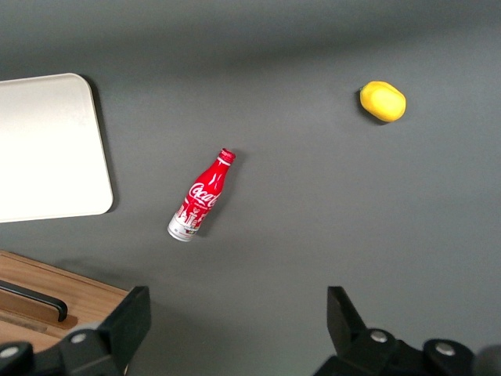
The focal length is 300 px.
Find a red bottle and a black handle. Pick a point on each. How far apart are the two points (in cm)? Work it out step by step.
Red bottle: at (206, 189), depth ≈ 54.1 cm
Black handle: at (5, 286), depth ≈ 52.2 cm
Gap in the image plane ≈ 38.6 cm
Depth gap = 54.1 − 52.2 = 1.9 cm
Distance = √(gap in the image plane² + depth gap²) = √(38.6² + 1.9²) = 38.6 cm
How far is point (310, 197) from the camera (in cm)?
58.6
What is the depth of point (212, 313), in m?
0.66
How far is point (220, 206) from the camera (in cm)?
59.8
